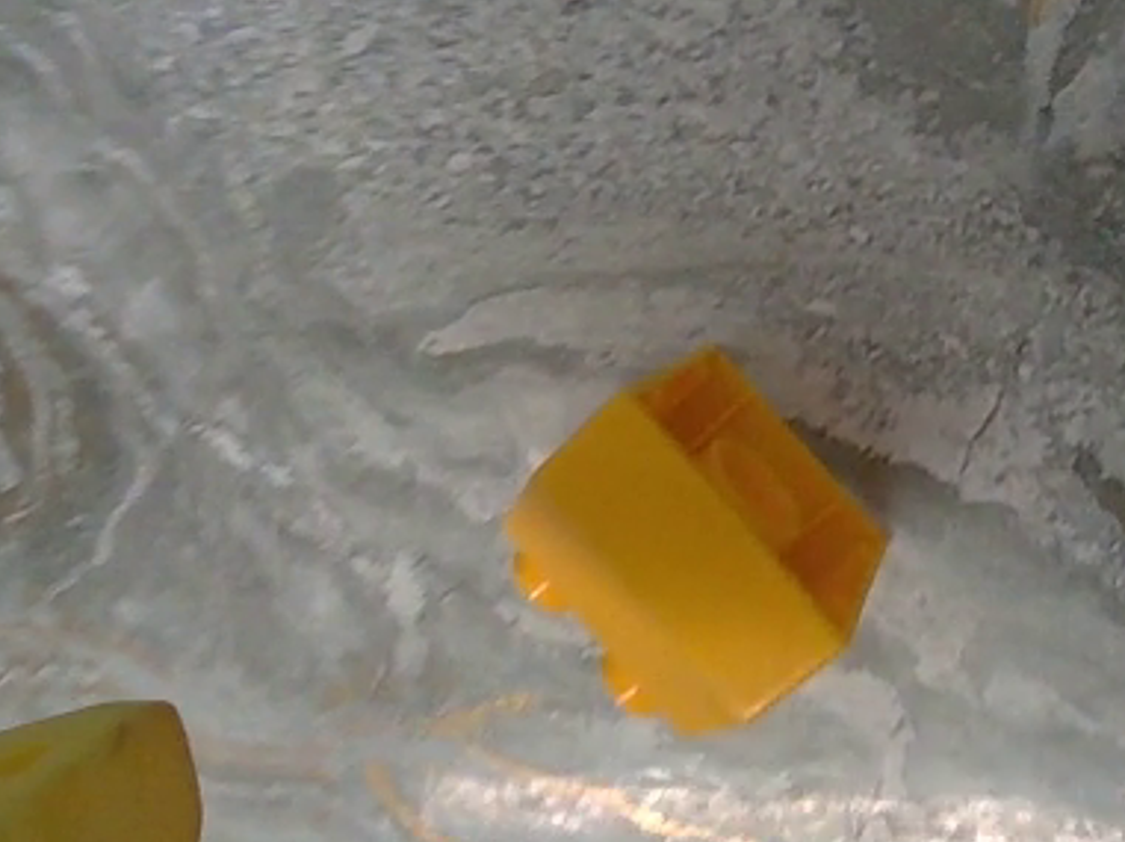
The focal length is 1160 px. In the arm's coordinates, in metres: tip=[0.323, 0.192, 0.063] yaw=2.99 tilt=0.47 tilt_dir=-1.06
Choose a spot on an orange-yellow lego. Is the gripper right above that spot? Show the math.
Orange-yellow lego: pixel (686, 524)
Going straight down, the gripper lands at: (759, 686)
Offset right in the image ≈ -0.006 m
Offset up in the image ≈ 0.015 m
Image right, in the arm's axes = (cos(yaw), sin(yaw)) = (cos(2.99), sin(2.99)) = (-0.989, 0.151)
Image up, in the arm's axes = (-sin(yaw), cos(yaw)) = (-0.151, -0.989)
Move = offset right × image right + offset up × image up = -0.006 × (-0.989, 0.151) + 0.015 × (-0.151, -0.989) = (0.004, -0.016) m
Target = tip + move = (0.323, 0.192) + (0.004, -0.016) = (0.327, 0.176) m
Length of the move = √(0.004² + (-0.016)²) = 0.016 m
Lined up (within 0.02 m)? 0.016 < 0.02, so yes
